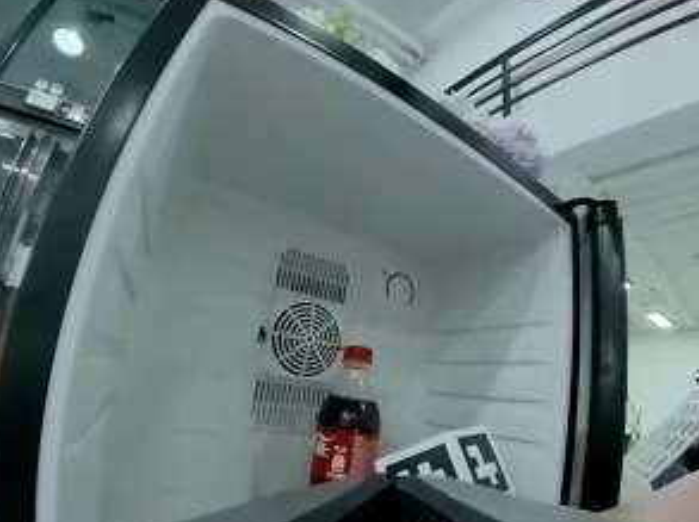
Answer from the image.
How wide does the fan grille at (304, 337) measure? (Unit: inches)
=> 3.1 inches
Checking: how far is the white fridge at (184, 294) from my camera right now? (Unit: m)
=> 0.323 meters
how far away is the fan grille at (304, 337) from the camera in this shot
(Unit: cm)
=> 38.9 centimeters
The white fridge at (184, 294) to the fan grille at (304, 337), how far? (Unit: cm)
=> 13.2 centimeters
